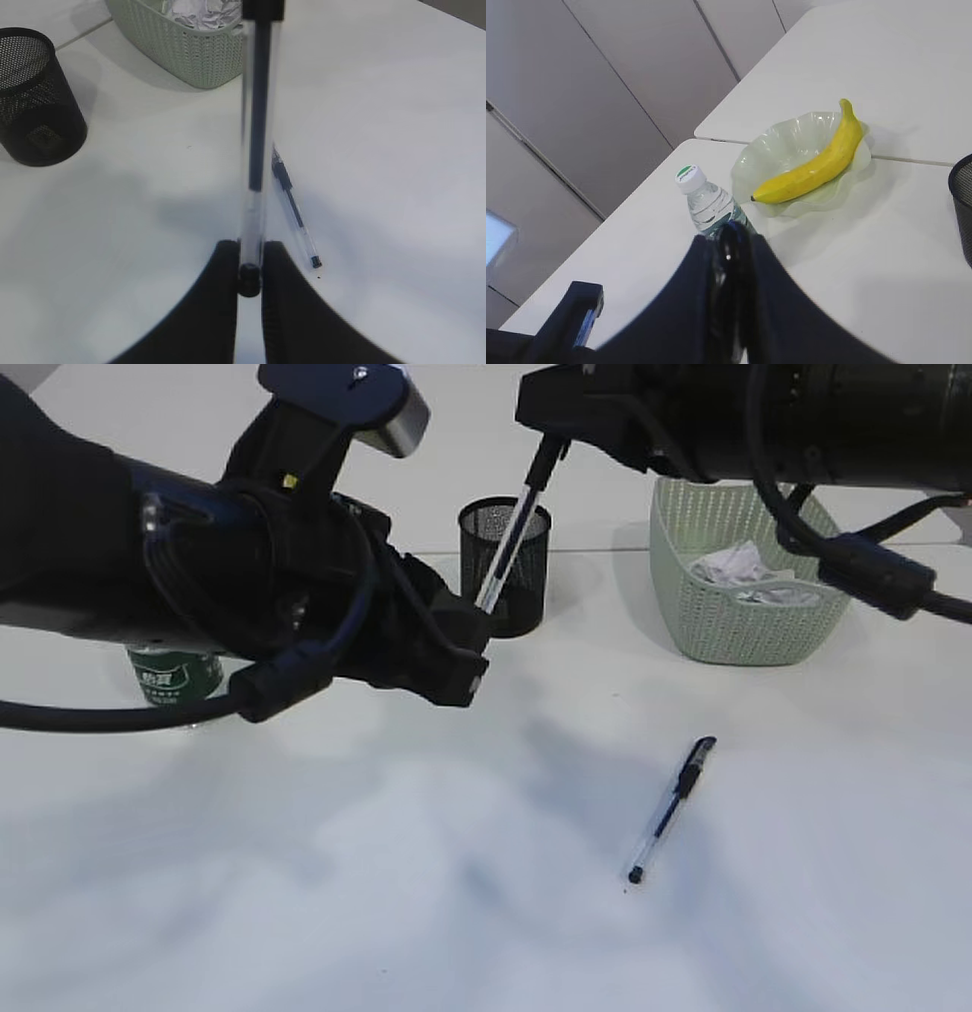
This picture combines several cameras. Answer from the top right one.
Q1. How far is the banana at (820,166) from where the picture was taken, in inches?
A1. 21

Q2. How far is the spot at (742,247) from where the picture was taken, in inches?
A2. 4

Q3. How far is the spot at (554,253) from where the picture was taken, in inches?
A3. 49

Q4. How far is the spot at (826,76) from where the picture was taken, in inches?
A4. 32

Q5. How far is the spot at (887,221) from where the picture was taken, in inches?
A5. 18

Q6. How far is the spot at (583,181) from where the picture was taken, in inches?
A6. 51

